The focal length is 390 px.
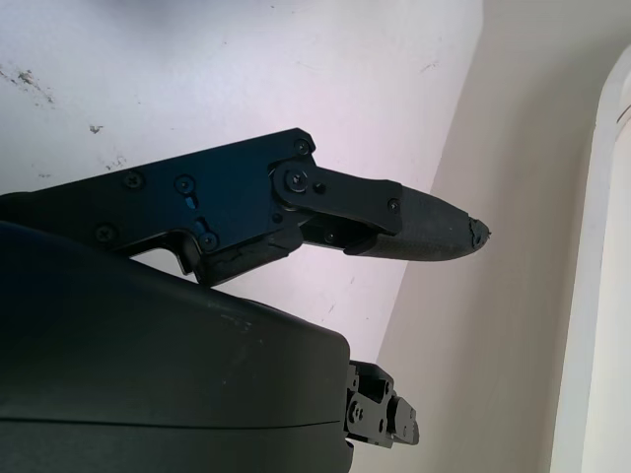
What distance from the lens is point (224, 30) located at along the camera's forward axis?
0.204 meters

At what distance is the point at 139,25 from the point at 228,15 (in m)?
0.054

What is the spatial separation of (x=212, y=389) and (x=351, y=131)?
10.47 inches

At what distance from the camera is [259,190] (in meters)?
0.081

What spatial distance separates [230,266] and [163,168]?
23 millimetres

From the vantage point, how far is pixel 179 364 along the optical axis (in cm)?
6.1

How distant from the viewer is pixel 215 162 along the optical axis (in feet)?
0.259

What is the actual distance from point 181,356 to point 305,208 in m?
0.038

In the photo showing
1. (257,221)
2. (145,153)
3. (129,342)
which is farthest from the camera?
(145,153)

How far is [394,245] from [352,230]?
11 millimetres

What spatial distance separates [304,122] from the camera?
0.261 m

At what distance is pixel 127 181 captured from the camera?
7.2cm

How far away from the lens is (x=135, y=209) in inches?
2.83

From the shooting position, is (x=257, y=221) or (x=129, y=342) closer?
(x=129, y=342)

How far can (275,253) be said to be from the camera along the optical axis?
3.22 inches

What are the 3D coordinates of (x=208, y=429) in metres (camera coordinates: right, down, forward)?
(-0.019, 0.032, 0.064)

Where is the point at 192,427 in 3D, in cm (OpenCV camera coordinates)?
(-2.1, 3.1, 6.2)

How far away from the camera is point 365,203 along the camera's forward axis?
0.091 meters

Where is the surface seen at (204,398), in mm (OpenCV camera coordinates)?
(-20, 27, 64)

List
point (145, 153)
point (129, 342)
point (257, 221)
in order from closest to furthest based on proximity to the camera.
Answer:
point (129, 342) < point (257, 221) < point (145, 153)

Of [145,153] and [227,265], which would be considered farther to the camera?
[145,153]

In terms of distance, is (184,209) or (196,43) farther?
(196,43)
